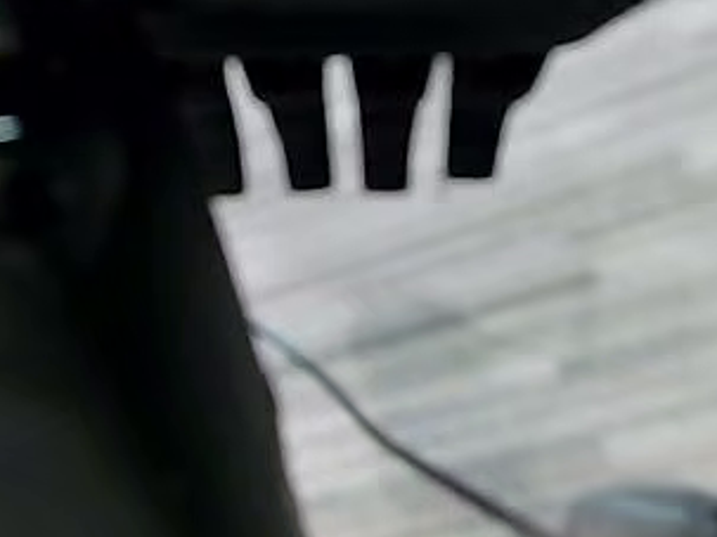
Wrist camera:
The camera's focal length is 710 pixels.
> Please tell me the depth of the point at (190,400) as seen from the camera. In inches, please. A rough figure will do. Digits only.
3
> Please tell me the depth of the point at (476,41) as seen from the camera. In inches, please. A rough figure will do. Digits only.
3
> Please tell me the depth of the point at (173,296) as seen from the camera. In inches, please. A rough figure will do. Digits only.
3
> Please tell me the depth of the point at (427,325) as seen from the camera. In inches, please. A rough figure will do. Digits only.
25
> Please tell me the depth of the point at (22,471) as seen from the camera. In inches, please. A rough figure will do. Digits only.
3
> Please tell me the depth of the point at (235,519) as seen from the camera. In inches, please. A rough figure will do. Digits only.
3
